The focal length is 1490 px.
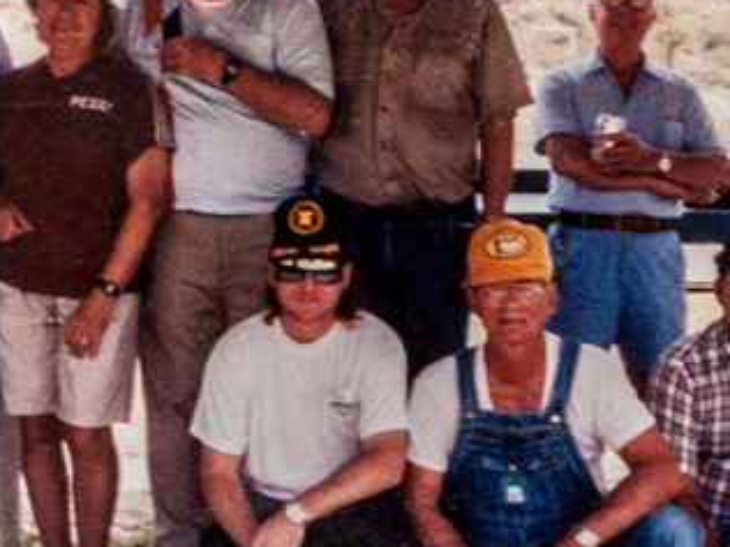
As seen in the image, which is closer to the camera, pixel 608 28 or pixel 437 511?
pixel 437 511

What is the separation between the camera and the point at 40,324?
11.2 feet

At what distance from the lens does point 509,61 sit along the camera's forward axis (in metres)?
3.56

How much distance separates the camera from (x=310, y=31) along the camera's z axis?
3.40 meters

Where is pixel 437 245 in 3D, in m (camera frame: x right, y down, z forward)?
(0.17, -0.07, 3.57)

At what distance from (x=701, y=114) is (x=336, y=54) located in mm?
1077

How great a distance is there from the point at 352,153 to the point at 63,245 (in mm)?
719

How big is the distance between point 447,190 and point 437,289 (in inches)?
9.4

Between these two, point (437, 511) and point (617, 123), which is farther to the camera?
point (617, 123)

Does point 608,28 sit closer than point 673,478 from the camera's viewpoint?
No

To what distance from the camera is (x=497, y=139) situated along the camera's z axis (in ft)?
11.7

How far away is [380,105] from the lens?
3.52m

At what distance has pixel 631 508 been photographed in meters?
3.09

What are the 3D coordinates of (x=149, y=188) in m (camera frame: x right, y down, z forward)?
(-0.49, -0.19, 3.33)

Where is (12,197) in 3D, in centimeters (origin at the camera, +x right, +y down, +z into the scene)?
(-81, -17, 336)

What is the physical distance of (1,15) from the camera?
5033 millimetres

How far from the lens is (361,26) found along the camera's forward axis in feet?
11.6

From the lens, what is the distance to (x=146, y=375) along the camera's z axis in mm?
3517

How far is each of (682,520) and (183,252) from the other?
1228 mm

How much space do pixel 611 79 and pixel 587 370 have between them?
1074 millimetres

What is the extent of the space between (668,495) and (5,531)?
1.96 meters
